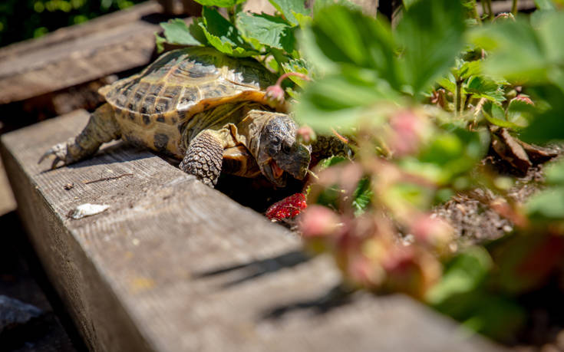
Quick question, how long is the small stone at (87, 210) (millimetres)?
Best guess, 28 mm.
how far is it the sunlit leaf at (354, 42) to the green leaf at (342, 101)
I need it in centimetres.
Somewhere around 3.4 cm.
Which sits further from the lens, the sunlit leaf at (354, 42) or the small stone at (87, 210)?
The small stone is deeper.
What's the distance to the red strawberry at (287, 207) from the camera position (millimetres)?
Approximately 532 mm.
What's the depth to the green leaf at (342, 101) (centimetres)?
That's 33.6 cm.
